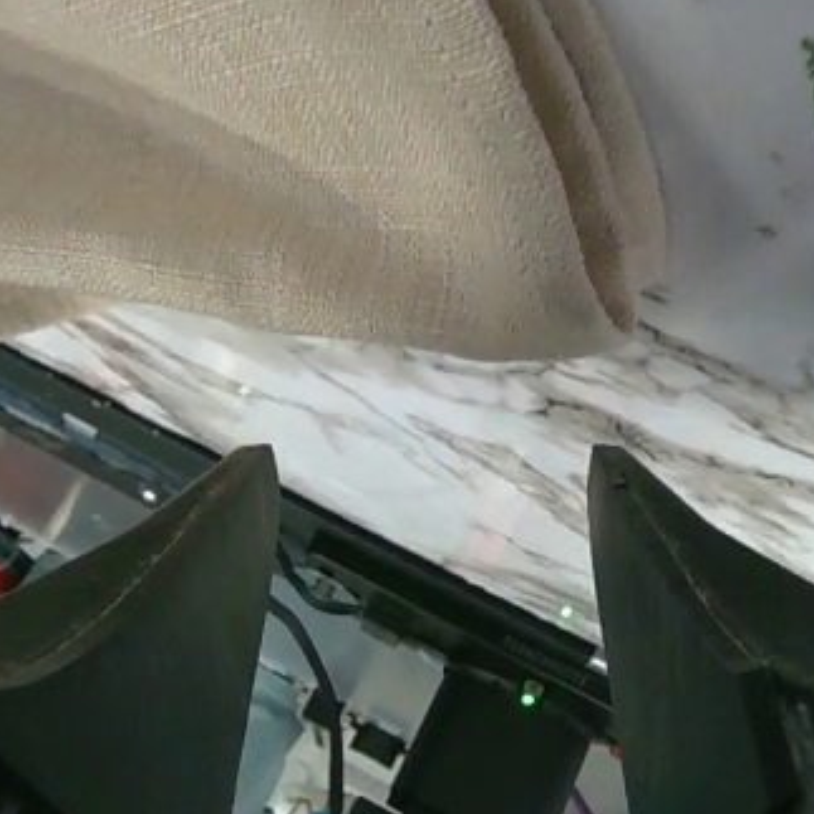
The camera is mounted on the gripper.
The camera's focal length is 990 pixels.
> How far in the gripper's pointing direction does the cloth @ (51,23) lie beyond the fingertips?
about 0.047 m
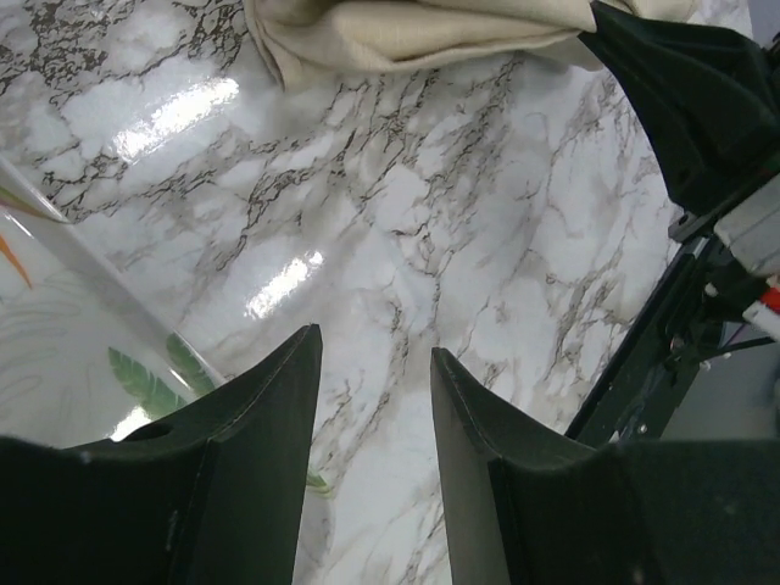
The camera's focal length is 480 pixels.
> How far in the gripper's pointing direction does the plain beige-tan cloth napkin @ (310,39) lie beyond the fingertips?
about 0.146 m
